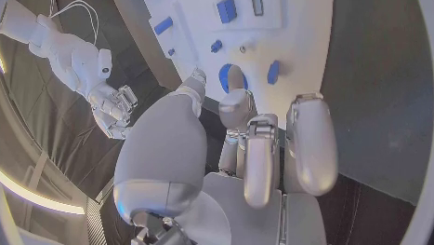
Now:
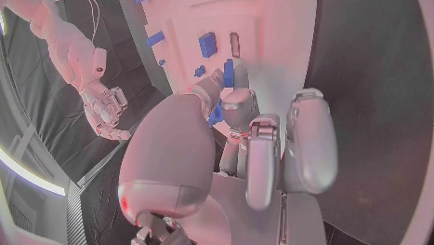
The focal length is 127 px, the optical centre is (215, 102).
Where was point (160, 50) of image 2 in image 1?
[168, 39]
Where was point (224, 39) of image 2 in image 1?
[244, 0]
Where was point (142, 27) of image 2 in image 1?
[146, 23]
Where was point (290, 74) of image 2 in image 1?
[316, 20]
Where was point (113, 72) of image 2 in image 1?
[119, 81]
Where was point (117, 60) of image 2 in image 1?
[121, 69]
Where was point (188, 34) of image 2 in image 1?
[200, 9]
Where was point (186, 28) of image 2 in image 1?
[198, 4]
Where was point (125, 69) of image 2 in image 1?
[131, 76]
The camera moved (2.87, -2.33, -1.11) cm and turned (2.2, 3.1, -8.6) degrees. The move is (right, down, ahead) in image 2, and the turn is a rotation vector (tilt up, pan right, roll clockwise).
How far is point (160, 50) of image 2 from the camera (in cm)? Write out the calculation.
Same point in image 1: (168, 39)
Lens distortion: too large to triangulate
Depth ≈ 29.7 cm
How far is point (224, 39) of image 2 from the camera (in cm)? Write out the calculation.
Same point in image 1: (244, 0)
Lens distortion: too large to triangulate
Depth ≈ 14.0 cm
